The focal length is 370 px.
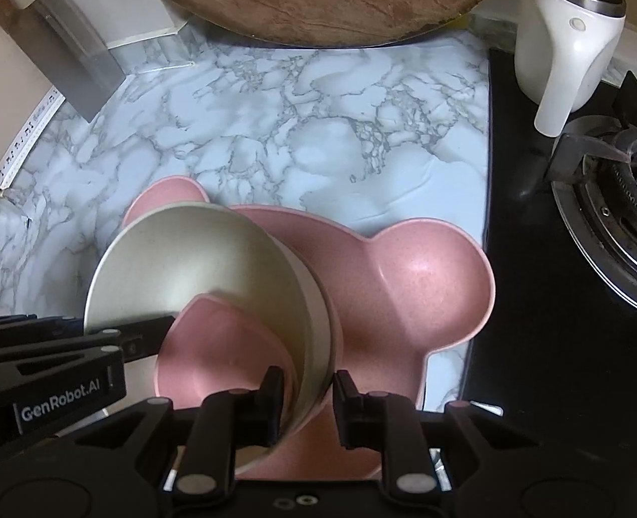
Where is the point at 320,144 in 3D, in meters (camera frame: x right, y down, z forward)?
(0.002, -0.102, 0.322)

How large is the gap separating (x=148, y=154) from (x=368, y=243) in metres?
0.279

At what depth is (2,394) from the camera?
0.068 m

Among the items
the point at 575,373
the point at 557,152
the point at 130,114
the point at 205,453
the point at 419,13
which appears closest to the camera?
the point at 205,453

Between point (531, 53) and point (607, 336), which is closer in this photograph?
point (607, 336)

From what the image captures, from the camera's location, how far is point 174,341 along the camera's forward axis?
0.164 meters

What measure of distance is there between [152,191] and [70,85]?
298 millimetres

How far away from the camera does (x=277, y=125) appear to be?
34.1 cm

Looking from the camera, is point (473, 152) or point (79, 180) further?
point (79, 180)

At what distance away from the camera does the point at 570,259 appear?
234 mm

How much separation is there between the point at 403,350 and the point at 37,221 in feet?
1.434

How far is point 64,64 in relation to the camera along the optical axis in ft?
1.157

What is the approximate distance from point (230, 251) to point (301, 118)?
22.2 centimetres

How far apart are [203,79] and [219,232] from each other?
1.107 feet

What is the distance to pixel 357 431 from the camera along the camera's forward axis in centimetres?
9.5

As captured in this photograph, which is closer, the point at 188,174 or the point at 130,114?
the point at 188,174

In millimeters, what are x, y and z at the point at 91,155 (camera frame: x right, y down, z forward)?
(-277, -133, 388)

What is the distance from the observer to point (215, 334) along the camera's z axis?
0.552 feet

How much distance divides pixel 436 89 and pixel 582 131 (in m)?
0.151

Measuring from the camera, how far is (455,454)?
0.247ft

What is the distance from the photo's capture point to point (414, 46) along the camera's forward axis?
0.367 meters

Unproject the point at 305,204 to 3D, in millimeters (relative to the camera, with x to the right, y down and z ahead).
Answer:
(-10, -44, 297)

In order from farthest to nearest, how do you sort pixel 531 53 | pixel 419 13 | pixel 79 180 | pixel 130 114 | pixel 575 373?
1. pixel 130 114
2. pixel 79 180
3. pixel 419 13
4. pixel 531 53
5. pixel 575 373
